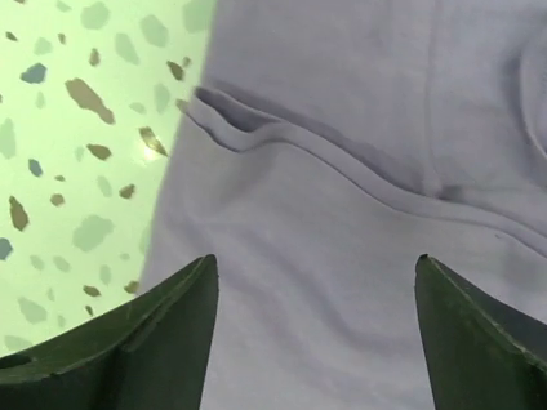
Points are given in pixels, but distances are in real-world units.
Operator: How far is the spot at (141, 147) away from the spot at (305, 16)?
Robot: It comes to 104 millimeters.
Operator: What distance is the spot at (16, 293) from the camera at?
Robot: Around 309 millimeters.
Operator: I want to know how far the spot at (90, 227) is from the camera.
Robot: The camera is 283 millimeters from the spot at (90, 227).
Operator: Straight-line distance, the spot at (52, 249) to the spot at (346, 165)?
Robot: That's roughly 173 millimeters.
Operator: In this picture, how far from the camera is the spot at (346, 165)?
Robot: The camera is 232 millimeters from the spot at (346, 165).
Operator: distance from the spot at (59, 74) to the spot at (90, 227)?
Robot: Just about 81 millimeters.
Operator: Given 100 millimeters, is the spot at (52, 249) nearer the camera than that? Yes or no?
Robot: no
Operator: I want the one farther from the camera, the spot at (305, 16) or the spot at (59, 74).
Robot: The spot at (59, 74), it's more distant.
